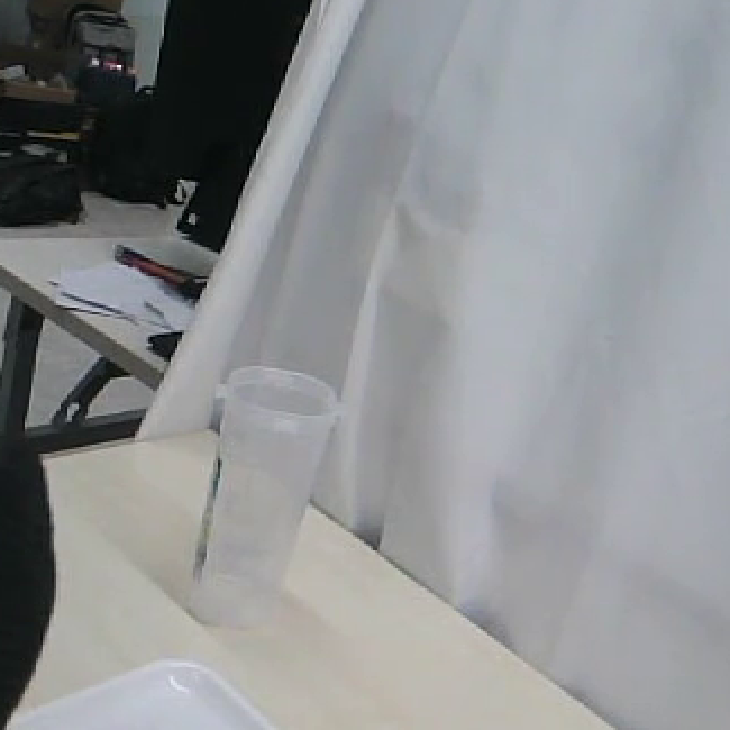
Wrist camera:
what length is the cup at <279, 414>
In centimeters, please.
19cm.

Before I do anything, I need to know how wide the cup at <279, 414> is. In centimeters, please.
7cm.

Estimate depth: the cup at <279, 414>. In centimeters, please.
79cm.

